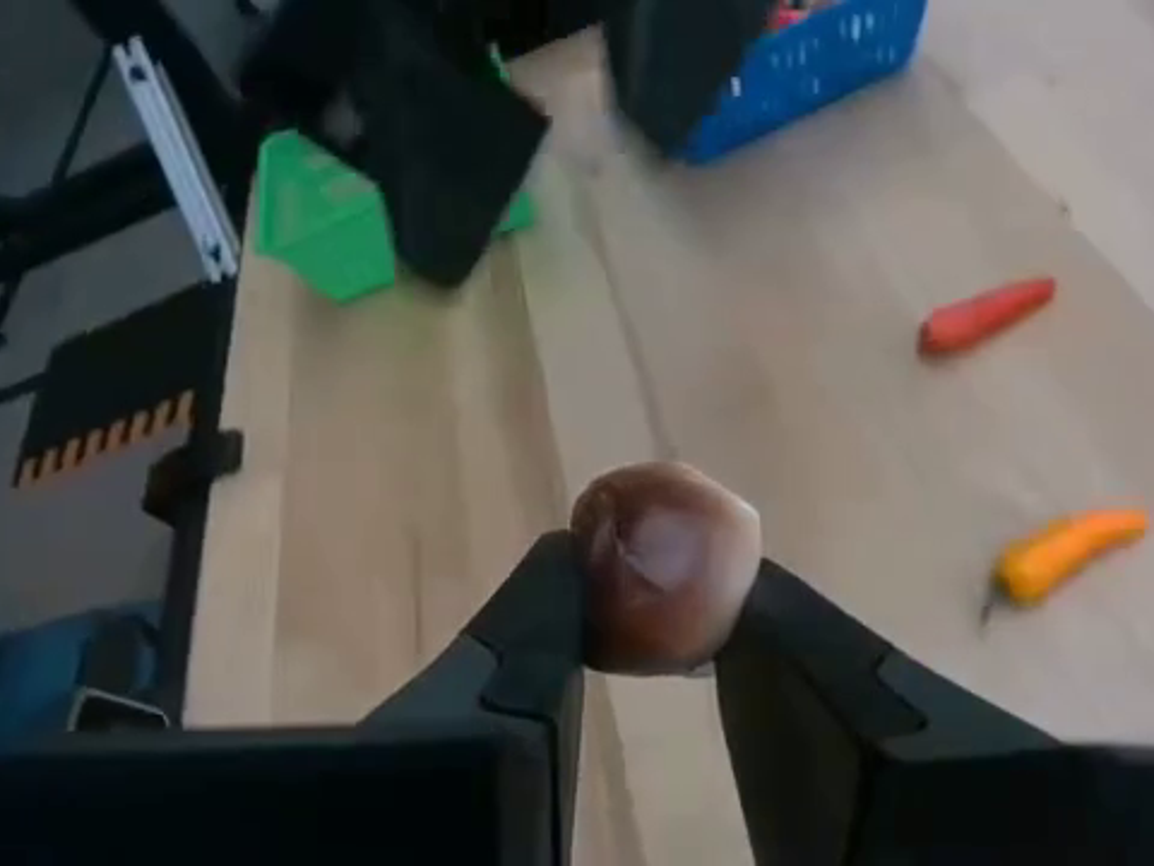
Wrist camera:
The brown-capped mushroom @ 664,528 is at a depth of 8.7 centimetres.
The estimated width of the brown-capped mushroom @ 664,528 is 1.9 centimetres.
